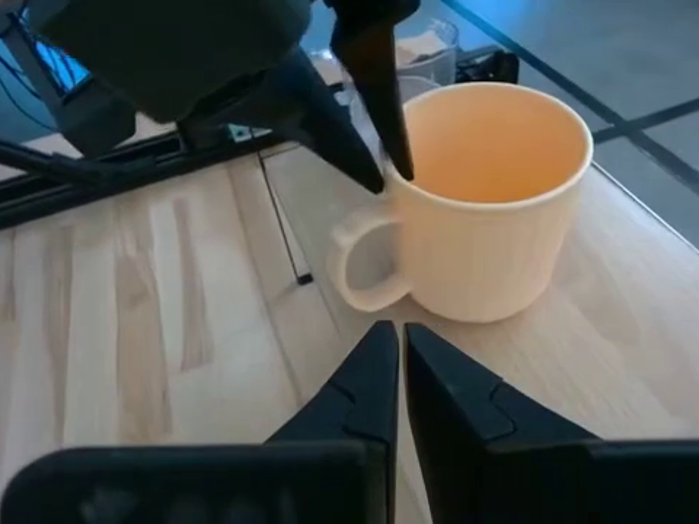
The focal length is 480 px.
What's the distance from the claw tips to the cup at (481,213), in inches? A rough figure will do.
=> 4
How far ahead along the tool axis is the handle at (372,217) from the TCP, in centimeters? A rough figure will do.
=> 10
